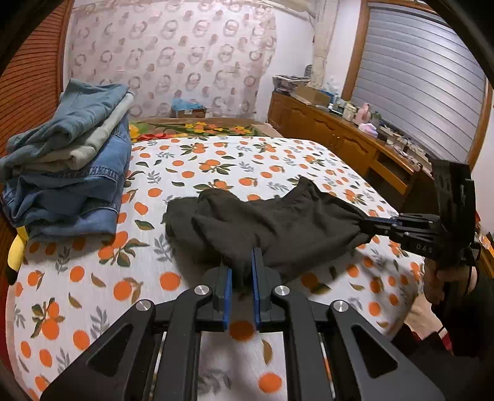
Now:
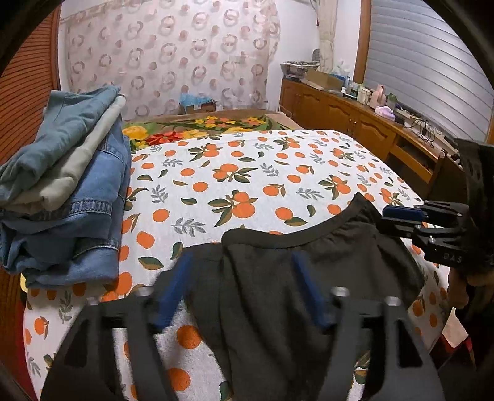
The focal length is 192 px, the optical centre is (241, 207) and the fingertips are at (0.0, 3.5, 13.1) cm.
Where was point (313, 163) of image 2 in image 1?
[285, 164]
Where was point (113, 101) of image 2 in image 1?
[124, 96]
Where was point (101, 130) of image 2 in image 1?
[116, 118]
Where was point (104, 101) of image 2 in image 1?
[119, 95]
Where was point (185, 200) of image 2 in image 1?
[175, 183]
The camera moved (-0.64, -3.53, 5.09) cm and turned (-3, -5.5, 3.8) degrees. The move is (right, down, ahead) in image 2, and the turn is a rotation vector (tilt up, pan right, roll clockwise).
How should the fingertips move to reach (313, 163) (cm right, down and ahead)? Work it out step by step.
In image 1: (285, 164)
Lens distortion: too large to triangulate
Estimated depth ≈ 30.1 cm
Right of the camera ≈ 12.1 cm
Down from the camera ≈ -7.5 cm
Offset = (right, down, depth) - fingertips = (12.1, -7.5, 30.1) - (0.0, 3.5, 13.1) = (12.1, -11.0, 17.0) cm
Between the fingers? no
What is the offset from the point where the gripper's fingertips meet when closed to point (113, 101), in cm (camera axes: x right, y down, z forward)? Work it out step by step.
In image 1: (124, 96)
Lens distortion: too large to triangulate
Estimated depth ≈ 18.4 cm
Right of the camera ≈ -17.2 cm
Down from the camera ≈ -14.2 cm
Offset = (right, down, depth) - fingertips = (-17.2, -14.2, 18.4) - (0.0, 3.5, 13.1) = (-17.2, -17.7, 5.3) cm
Between the fingers? no
